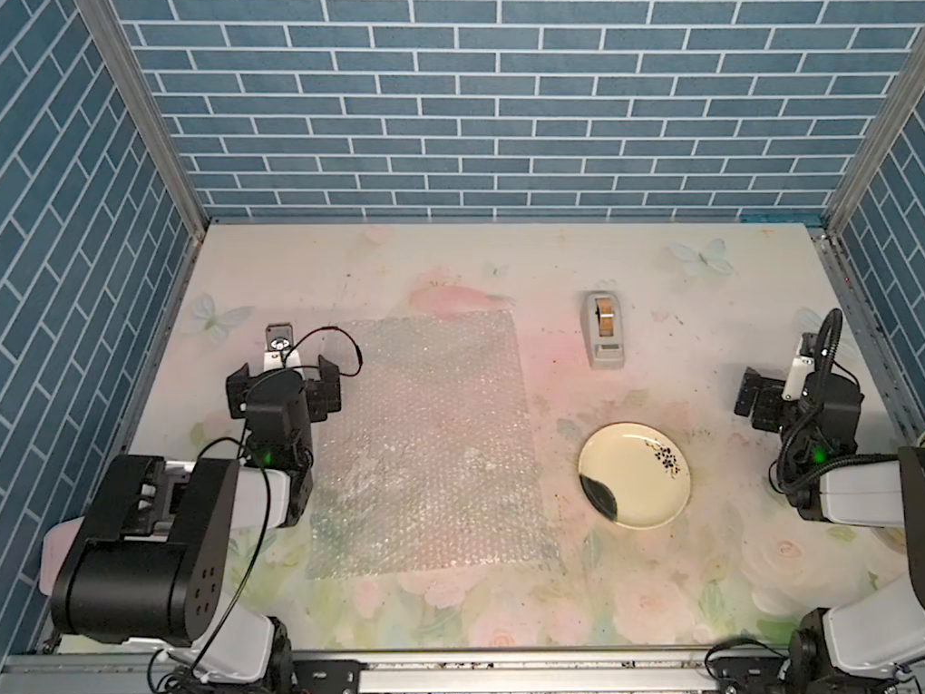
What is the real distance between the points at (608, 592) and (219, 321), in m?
0.721
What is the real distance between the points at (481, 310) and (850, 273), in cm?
69.2
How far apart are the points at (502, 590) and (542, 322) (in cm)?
41.5
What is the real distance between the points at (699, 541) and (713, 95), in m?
0.669
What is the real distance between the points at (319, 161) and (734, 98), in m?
0.702
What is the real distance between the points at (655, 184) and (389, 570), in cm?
77.3
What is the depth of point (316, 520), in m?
0.882
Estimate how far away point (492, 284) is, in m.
1.148
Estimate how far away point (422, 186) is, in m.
1.213
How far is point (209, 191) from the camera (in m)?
1.225
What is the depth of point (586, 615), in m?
0.814
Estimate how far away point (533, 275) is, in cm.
116.5
